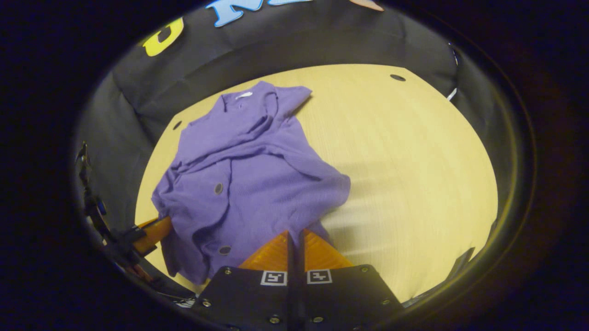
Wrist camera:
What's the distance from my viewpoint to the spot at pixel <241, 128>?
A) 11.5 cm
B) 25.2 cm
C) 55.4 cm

B

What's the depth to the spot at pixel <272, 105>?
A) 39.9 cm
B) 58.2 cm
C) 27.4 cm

C

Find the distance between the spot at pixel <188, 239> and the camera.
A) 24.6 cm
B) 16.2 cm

B

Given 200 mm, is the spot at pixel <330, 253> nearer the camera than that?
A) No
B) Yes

B

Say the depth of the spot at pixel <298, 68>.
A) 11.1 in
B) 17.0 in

B

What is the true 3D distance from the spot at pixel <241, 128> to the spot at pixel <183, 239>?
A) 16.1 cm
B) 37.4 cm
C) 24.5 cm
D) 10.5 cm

C

